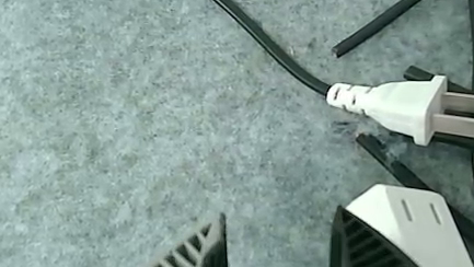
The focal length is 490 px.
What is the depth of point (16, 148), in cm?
20.2
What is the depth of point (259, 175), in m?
0.180
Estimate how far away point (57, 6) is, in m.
0.222
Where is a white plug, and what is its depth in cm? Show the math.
Pixel: (409, 108)
Edges: (408, 81), (412, 138)
Size in pixels = sqrt((412 - 408)^2 + (138 - 81)^2) = 57 px
Physical size: about 2.0 cm
Depth = focal length * physical size / size in pixels = 490 * 2.0 / 57 = 17.2 cm
